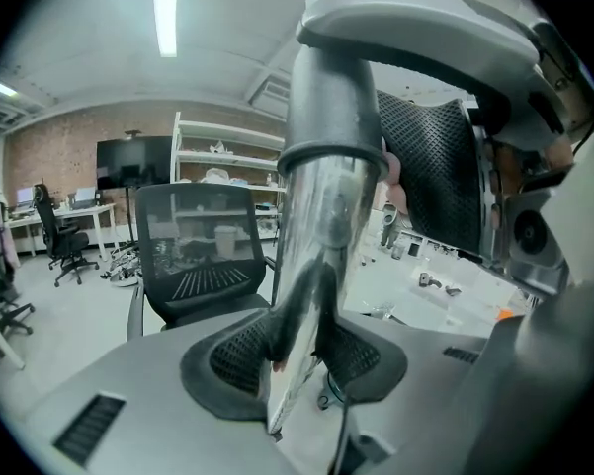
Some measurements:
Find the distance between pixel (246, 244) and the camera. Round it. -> The depth is 0.7 meters.
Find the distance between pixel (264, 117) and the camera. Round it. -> The depth is 2.7 meters.
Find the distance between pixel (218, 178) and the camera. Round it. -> The depth is 2.1 meters.
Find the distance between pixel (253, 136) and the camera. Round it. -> The depth is 2.2 meters.
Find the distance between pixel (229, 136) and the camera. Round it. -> The depth is 2.2 meters.
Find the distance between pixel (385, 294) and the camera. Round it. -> The depth is 1.7 meters.
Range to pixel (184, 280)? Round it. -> Approximately 0.5 meters.
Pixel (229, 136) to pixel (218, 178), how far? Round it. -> Just about 0.8 meters.
